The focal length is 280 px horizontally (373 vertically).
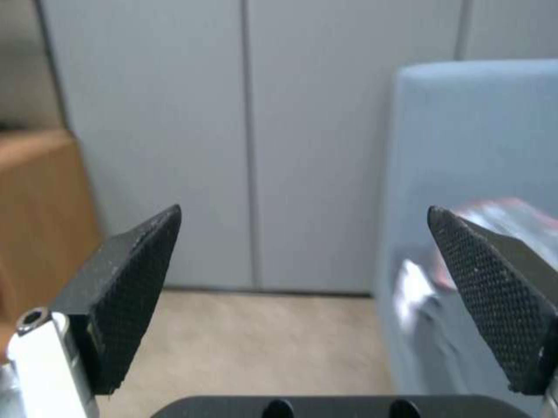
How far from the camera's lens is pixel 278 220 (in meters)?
0.92

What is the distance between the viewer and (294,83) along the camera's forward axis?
2.527 ft

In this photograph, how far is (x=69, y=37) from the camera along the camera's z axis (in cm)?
75.7

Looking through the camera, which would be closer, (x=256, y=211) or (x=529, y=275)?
(x=529, y=275)

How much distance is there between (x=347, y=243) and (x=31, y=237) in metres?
0.88

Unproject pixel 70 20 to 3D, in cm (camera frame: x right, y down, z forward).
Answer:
(-55.8, -37.8, 74.2)

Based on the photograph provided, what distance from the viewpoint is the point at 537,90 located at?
1.940ft

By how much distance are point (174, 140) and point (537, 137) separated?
0.91m

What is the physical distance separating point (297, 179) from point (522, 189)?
1.826 ft

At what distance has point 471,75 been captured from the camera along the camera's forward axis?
0.61 meters

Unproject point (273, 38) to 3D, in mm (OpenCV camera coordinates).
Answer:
(-16, -335, 733)

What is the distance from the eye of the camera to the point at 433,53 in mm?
726

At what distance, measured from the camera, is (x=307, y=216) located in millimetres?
912

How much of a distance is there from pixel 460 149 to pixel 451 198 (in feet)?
0.29

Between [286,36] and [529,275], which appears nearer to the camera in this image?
[529,275]

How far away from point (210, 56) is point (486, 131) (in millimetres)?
687

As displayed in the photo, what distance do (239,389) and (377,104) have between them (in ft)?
2.22

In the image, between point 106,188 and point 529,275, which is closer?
point 529,275

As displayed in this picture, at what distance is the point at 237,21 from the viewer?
723 millimetres

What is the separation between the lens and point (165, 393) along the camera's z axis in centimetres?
69.7

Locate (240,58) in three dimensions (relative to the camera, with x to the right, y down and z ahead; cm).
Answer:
(-10.4, -30.3, 75.4)
